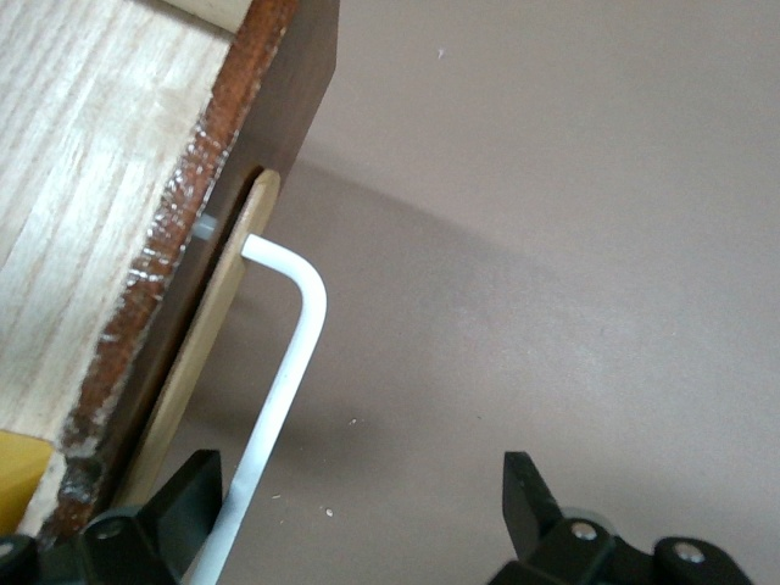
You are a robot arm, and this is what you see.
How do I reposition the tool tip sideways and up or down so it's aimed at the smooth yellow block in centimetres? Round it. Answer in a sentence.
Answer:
To line the gripper up with the smooth yellow block, it should move 11 centimetres left and 1 centimetre up.
